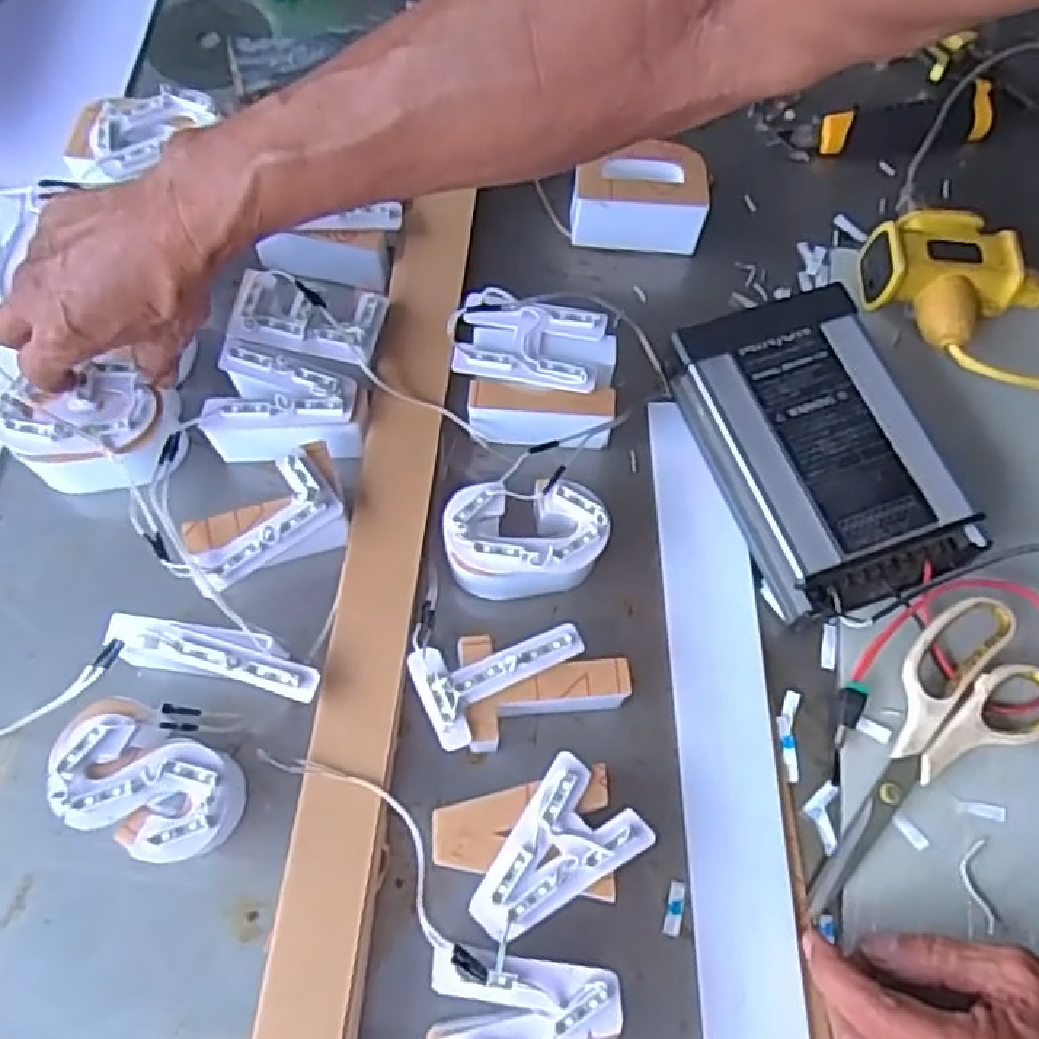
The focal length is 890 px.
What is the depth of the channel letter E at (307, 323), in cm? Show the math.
Edges: (233, 301), (380, 332)
Actual size: about 8.7 cm
Apparent size = sqrt((380 - 233)^2 + (332 - 301)^2) = 150 px
Depth = focal length * actual size / apparent size = 890 * 8.7 / 150 = 51.6 cm
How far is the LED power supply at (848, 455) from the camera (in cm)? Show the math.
Edges: (759, 304), (899, 598)
Actual size: about 18.8 cm
Apparent size = sqrt((899 - 759)^2 + (598 - 304)^2) = 326 px
Depth = focal length * actual size / apparent size = 890 * 18.8 / 326 = 51.3 cm
